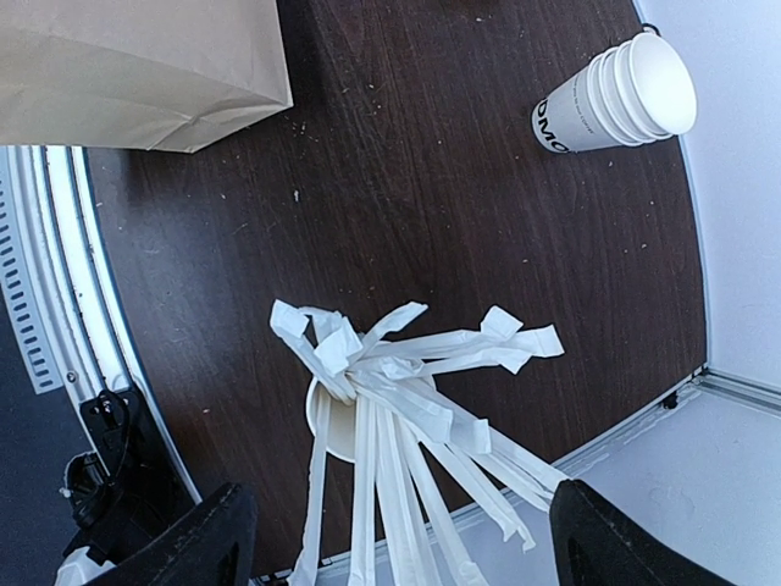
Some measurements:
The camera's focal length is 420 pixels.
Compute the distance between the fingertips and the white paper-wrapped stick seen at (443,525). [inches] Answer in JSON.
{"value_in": 5.7}

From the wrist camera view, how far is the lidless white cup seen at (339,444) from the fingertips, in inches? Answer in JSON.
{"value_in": 7.1}

